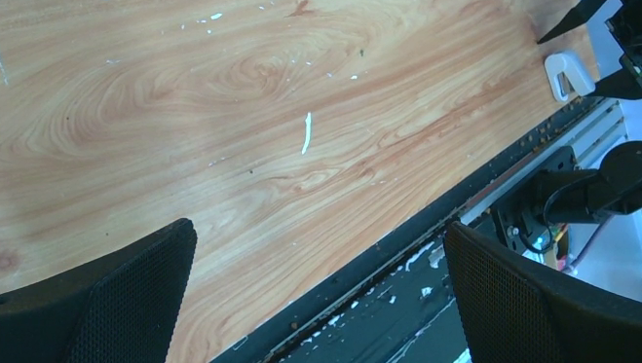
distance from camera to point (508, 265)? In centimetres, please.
Approximately 10 centimetres.
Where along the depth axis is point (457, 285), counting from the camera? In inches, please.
Approximately 5 inches.
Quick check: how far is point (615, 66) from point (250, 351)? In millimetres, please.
Approximately 710 millimetres.
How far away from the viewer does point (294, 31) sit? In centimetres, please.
Approximately 33 centimetres.
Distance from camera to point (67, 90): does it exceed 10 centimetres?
Yes.
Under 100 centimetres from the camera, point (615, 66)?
Yes.
